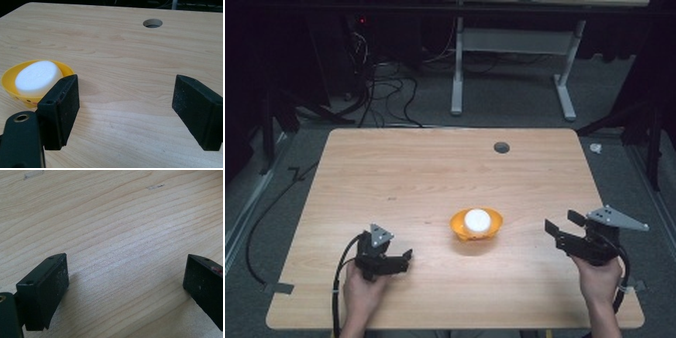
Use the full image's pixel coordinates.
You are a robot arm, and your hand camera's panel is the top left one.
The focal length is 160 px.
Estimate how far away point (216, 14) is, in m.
0.403
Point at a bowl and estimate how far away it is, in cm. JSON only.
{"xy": [10, 80], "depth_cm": 25.0}
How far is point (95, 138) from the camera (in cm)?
21.9
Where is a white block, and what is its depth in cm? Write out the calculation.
Location: (38, 77)
Edge pixels: (21, 94), (52, 62)
Size in pixels = √((52 - 21)² + (94 - 62)²) = 45 px
Actual size ≈ 6.2 cm
Depth = focal length × actual size / size in pixels = 160 × 6.2 / 45 = 22.0 cm
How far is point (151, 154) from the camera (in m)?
0.195
